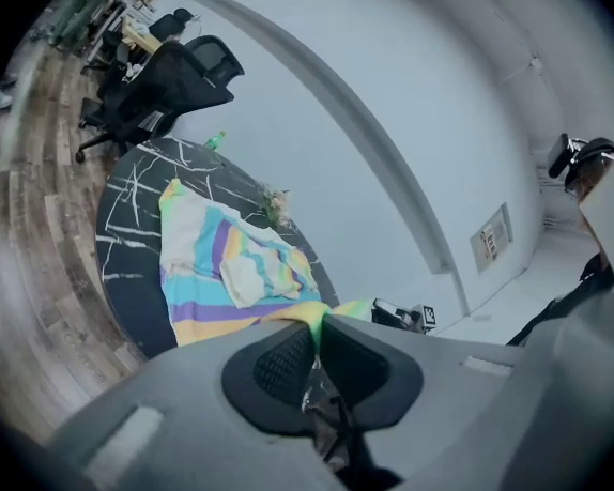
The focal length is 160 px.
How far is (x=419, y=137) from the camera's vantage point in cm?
75.9

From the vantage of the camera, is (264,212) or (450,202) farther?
(450,202)

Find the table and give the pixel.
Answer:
[128,224]

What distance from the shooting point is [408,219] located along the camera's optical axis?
106.5 centimetres

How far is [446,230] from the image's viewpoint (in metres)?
0.91

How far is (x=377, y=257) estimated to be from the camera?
116.3 centimetres

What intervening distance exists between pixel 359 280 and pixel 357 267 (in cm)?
11.6

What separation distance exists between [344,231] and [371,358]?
1.10 metres

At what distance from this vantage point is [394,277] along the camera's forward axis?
3.949 ft

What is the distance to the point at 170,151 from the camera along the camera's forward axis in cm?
27.6

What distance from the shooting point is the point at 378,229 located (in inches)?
43.44

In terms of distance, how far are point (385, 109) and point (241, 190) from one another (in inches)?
38.33

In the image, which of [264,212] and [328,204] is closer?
[264,212]

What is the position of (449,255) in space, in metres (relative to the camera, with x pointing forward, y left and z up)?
(0.992, -1.090, -0.089)

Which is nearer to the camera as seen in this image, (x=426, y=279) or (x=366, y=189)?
(x=366, y=189)

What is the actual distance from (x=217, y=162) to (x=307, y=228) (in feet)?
2.47

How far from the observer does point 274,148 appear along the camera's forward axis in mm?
994

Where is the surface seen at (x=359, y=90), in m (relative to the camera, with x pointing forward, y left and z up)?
(0.709, -0.317, 0.942)
